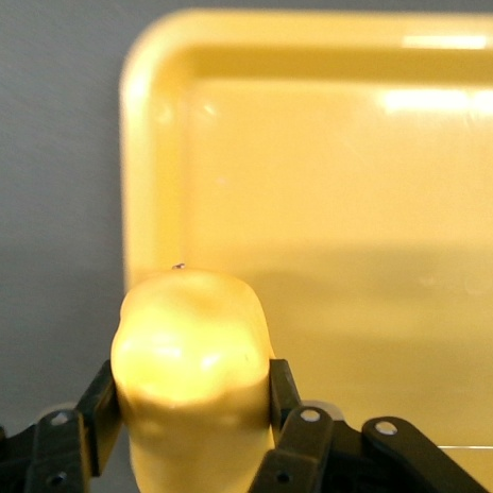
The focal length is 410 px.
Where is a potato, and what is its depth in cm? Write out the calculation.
Pixel: (188, 355)
Edge pixels: (116, 385), (268, 377)
Apparent size = sqrt((268 - 116)^2 + (385 - 377)^2) = 152 px
True size: about 5.1 cm
Distance from the camera = focal length * true size / apparent size = 410 * 5.1 / 152 = 13.8 cm
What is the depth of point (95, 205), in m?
0.231
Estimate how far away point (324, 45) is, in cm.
19.9
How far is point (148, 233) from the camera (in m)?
0.203
